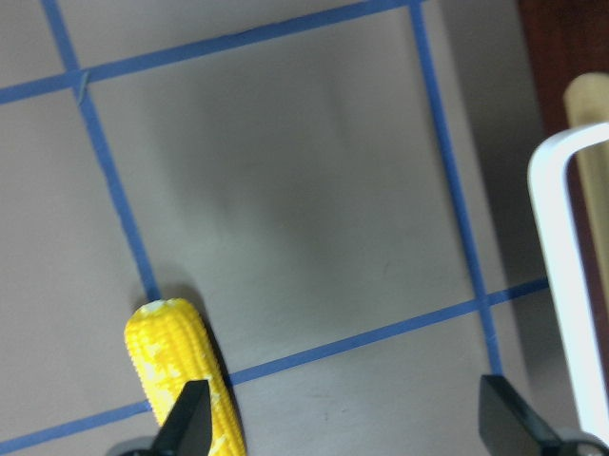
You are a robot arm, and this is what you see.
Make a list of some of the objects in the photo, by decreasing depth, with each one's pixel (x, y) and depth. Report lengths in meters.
- yellow corn cob: [168, 345]; 0.282 m
- white plastic handle: [548, 189]; 0.183 m

